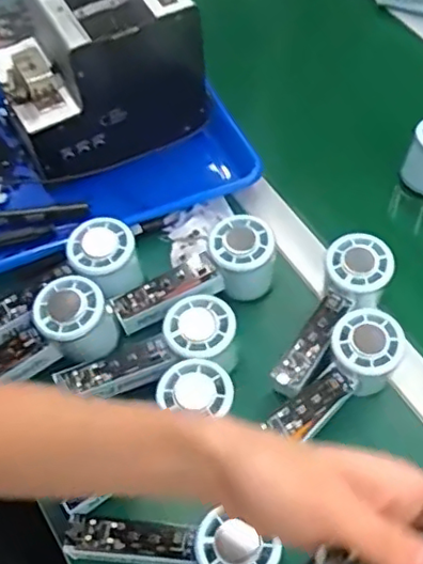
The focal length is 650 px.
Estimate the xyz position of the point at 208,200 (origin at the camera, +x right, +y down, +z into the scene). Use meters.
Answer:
(-0.002, -0.081, 0.660)

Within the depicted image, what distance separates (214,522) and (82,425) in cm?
12.5

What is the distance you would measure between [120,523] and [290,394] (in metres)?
0.163

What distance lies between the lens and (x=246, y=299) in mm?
593

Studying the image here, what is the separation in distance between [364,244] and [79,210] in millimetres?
274

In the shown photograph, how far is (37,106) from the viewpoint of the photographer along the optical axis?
2.075ft

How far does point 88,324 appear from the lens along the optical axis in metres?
0.523

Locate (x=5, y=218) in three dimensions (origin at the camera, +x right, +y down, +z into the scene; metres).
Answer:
(-0.197, -0.060, 0.643)

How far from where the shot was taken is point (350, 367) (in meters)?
0.500

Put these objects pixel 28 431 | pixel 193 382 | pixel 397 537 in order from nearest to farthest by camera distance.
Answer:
pixel 397 537, pixel 28 431, pixel 193 382

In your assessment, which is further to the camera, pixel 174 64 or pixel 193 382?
pixel 174 64

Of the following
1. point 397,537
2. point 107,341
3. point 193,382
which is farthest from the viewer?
point 107,341

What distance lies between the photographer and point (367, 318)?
515 mm

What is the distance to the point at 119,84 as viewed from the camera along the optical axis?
0.625 metres

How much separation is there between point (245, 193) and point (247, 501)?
0.419 metres

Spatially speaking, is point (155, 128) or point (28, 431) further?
point (155, 128)

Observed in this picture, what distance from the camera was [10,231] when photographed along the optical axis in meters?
0.636

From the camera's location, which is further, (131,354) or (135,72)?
(135,72)

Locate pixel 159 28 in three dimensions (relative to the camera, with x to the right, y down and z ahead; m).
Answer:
(-0.045, -0.222, 0.601)

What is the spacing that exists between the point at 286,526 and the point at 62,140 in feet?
1.501

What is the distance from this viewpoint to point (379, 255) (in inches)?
21.76

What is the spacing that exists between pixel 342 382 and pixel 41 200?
0.351 meters

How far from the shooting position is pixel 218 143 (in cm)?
70.7
